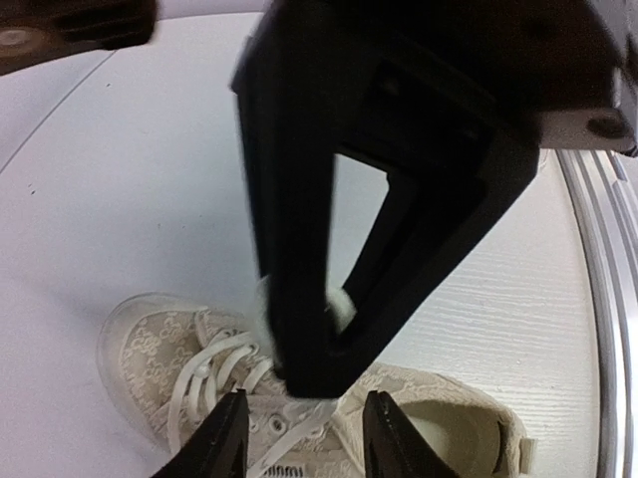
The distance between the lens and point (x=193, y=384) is 147 millimeters.
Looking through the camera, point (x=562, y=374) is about 183 millimeters away.
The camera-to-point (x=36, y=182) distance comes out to 319 millimeters.
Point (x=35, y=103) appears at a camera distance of 415 millimeters.
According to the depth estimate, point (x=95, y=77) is 456 millimeters from the camera.
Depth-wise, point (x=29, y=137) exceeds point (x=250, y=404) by 249 millimeters.
